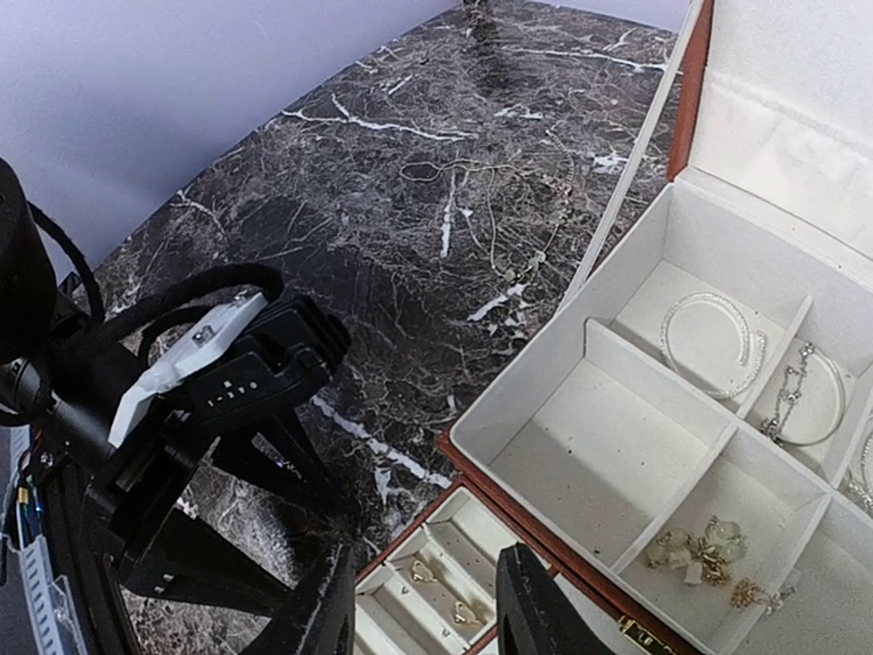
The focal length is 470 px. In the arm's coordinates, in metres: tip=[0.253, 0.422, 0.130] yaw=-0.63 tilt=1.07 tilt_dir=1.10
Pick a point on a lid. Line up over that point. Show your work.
Lid: at (783, 133)
Spot straight below the gripper: (496, 585)
Error right in the image ≈ 0.164 m
Error up in the image ≈ 0.152 m
Image right, in the arm's axes = (cos(yaw), sin(yaw)) = (cos(-0.63), sin(-0.63)) = (0.808, -0.589)
Image up, in the arm's axes = (-sin(yaw), cos(yaw)) = (0.589, 0.808)
Move = error right * image right + error up * image up = 0.164 * (0.808, -0.589) + 0.152 * (0.589, 0.808) = (0.222, 0.026) m
Target = tip + move = (0.253, 0.422) + (0.222, 0.026) = (0.475, 0.448) m
Length of the move = sqrt(0.222^2 + 0.026^2) = 0.224 m
Lined up to begin with (within 0.02 m)? 0.224 >= 0.02, so no
